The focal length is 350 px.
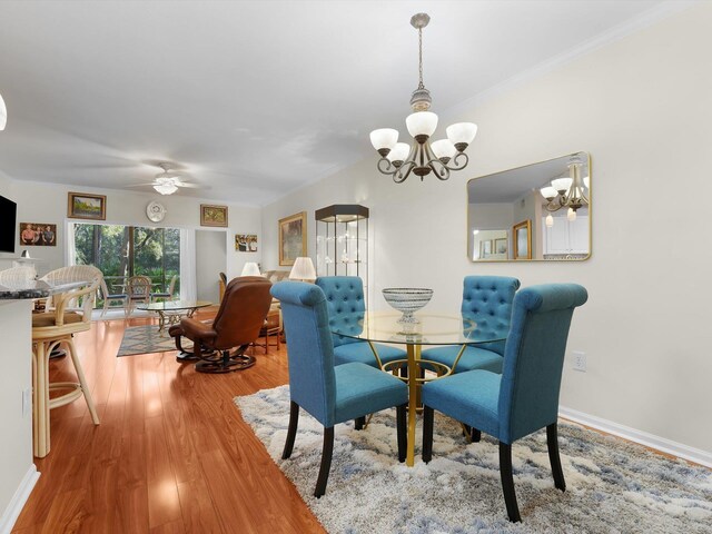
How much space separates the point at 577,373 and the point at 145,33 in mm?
3722

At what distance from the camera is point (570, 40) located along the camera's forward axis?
7.69 ft

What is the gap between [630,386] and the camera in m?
2.20

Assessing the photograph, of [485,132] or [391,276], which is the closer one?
[485,132]

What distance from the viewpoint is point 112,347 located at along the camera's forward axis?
461 centimetres

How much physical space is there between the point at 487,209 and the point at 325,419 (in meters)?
2.25

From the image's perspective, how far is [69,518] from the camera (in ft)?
4.86

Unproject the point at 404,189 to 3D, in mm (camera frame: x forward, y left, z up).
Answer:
(3941, -548, 875)

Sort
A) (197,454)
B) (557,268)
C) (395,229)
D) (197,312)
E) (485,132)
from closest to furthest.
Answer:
(197,454) < (557,268) < (485,132) < (395,229) < (197,312)

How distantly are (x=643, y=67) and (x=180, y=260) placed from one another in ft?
27.4

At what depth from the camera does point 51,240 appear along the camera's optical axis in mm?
6020

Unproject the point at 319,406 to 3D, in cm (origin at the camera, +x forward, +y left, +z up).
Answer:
(166, 17, -67)

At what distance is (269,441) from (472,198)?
251cm

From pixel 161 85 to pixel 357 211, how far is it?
2351 millimetres

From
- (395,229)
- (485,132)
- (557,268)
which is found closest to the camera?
(557,268)

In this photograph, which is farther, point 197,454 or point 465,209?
point 465,209

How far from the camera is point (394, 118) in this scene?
3.53 m

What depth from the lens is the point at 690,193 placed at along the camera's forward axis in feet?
6.40

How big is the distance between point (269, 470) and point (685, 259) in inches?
102

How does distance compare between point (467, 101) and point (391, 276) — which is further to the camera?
point (391, 276)

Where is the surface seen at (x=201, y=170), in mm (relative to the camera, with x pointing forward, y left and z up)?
(5402, 2391, 1493)

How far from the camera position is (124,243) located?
7.61m

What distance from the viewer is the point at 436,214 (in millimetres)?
3520
